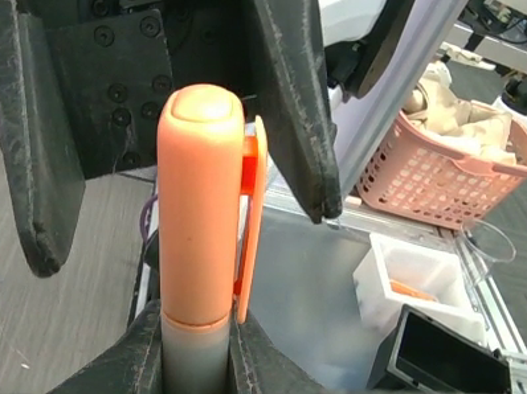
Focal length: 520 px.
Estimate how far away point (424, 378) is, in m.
0.65
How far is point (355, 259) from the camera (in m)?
0.82
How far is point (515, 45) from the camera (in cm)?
78.6
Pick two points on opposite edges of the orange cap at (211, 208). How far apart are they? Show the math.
Actual span: about 4.6 cm
Edges: (211, 85), (211, 324)
Apparent span = 324 - 85 = 239 px
